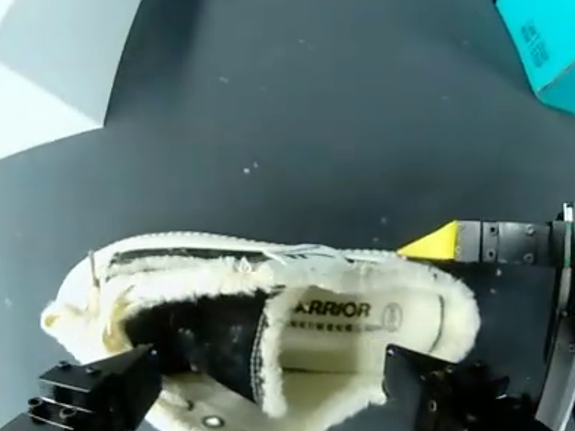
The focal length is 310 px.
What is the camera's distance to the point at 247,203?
207 millimetres

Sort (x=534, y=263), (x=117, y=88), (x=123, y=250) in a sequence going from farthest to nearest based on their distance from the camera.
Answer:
(x=117, y=88)
(x=123, y=250)
(x=534, y=263)

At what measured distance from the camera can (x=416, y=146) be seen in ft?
0.662

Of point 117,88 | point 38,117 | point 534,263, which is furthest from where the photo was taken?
point 117,88

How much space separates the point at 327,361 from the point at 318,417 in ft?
0.159

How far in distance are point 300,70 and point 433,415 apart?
228mm

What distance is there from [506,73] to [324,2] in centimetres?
17.5

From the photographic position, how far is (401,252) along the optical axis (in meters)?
0.160

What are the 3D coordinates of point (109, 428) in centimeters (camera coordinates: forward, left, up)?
(5.7, 4.7, -5.5)

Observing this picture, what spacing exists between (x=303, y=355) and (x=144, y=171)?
0.175m

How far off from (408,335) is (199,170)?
0.176m

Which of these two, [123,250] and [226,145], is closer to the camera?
[123,250]

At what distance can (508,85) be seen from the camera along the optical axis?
7.98 inches

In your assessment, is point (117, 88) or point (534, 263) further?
point (117, 88)

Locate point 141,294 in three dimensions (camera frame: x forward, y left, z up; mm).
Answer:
(115, 61, -32)

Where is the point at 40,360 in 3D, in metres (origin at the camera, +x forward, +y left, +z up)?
(0.207, 0.244, -0.137)

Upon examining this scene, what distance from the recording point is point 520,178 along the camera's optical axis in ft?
0.624

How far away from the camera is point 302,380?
0.154 meters

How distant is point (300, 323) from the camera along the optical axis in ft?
0.560

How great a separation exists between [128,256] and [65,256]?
119mm

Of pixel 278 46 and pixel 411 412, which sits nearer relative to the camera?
pixel 411 412

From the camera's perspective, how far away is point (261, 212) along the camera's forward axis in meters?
0.205

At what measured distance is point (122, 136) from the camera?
0.226 meters
